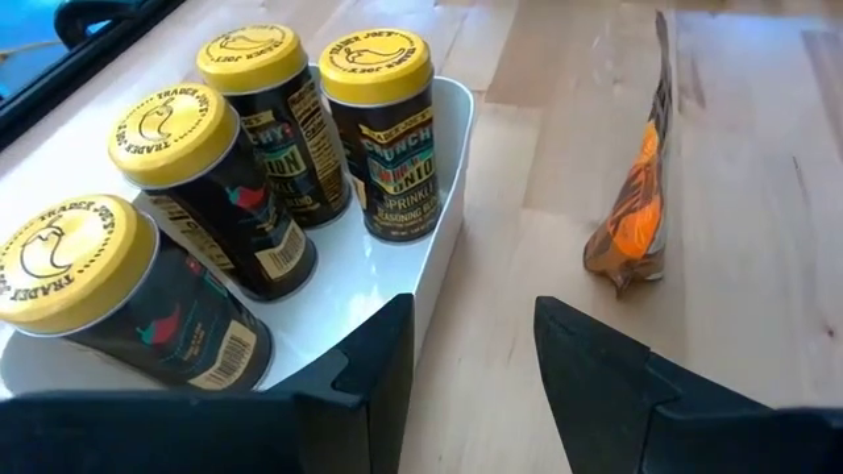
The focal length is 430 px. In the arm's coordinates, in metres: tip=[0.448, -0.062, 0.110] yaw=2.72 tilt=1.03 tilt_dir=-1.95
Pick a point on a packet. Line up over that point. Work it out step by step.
Packet: at (610, 249)
Spot straight below the gripper: (466, 432)
Error right in the picture: about 0.071 m
Error up in the picture: about 0.068 m
Picture right, in the arm's axes = (cos(yaw), sin(yaw)) = (cos(2.72), sin(2.72)) = (-0.912, 0.409)
Picture up, in the arm's axes = (-sin(yaw), cos(yaw)) = (-0.409, -0.912)
Move = error right * picture right + error up * picture up = 0.071 * (-0.912, 0.409) + 0.068 * (-0.409, -0.912) = (-0.093, -0.033) m
New position = tip + move = (0.448, -0.062) + (-0.093, -0.033) = (0.355, -0.095) m
Distance to move = sqrt((-0.093)^2 + (-0.033)^2) = 0.099 m
Lined up before the move (within 0.02 m)? 0.099 >= 0.02, so no
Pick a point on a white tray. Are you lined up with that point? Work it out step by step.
White tray: at (370, 270)
Spot straight below the gripper: (466, 432)
Error right in the picture: about -0.050 m
Error up in the picture: about 0.088 m
Picture right, in the arm's axes = (cos(yaw), sin(yaw)) = (cos(2.72), sin(2.72)) = (-0.912, 0.409)
Picture up, in the arm's axes = (-sin(yaw), cos(yaw)) = (-0.409, -0.912)
Move = error right * picture right + error up * picture up = -0.050 * (-0.912, 0.409) + 0.088 * (-0.409, -0.912) = (0.010, -0.101) m
New position = tip + move = (0.448, -0.062) + (0.010, -0.101) = (0.458, -0.163) m
Distance to move = sqrt(0.010^2 + (-0.101)^2) = 0.101 m
Lined up (within 0.02 m)? 0.101 >= 0.02, so no
